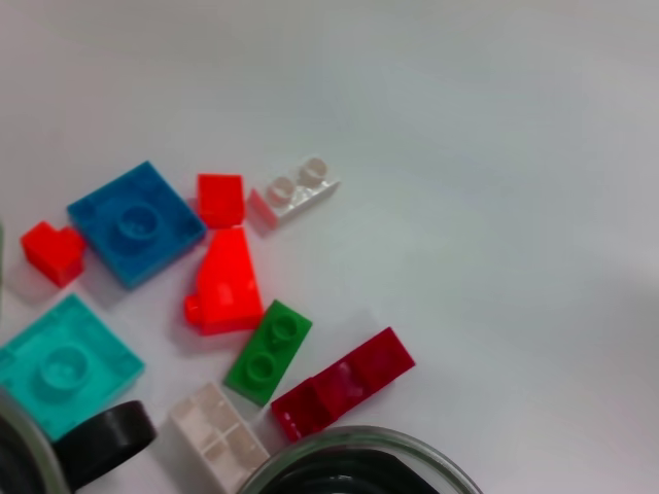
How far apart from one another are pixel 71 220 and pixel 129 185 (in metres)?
0.02

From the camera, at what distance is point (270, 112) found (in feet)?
0.81

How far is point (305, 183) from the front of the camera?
229 mm

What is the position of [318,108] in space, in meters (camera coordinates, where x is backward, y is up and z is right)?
(-0.255, 0.058, -0.002)

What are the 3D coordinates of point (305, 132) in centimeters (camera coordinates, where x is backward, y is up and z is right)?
(-24.8, 4.7, -0.7)

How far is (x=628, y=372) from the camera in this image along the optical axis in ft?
0.80

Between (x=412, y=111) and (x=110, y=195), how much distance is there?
13.0 cm

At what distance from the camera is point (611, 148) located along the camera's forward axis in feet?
0.95

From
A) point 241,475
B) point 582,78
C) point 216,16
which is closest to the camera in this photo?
point 241,475

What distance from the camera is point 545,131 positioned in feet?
0.93

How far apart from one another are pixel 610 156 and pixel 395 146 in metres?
0.10

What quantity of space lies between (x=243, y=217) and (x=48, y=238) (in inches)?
2.41

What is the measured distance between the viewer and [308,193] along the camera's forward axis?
0.23 m

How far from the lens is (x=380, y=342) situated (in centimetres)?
20.8

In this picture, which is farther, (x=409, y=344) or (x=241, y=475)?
(x=409, y=344)

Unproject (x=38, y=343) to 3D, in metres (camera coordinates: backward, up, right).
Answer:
(-0.183, -0.027, -0.082)

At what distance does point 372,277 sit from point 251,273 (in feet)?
0.16

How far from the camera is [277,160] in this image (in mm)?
240

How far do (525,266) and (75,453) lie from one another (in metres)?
0.18

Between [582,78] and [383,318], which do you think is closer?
[383,318]

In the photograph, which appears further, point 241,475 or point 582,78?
point 582,78

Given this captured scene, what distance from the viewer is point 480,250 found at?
0.25 meters

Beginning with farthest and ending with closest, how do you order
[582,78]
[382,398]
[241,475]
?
[582,78]
[382,398]
[241,475]
